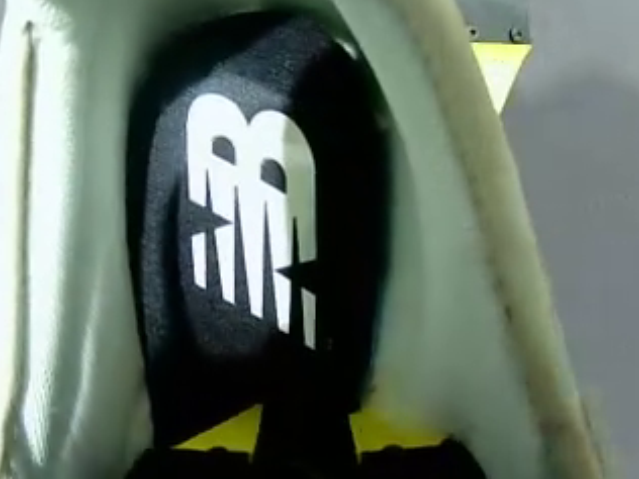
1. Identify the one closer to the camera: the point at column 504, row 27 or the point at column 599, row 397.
point at column 504, row 27
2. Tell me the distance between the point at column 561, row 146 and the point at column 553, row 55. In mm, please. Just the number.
34
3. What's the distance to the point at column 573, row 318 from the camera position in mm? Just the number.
125
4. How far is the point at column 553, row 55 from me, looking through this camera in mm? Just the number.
126
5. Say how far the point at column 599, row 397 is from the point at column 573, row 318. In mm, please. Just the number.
34
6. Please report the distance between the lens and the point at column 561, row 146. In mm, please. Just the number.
125
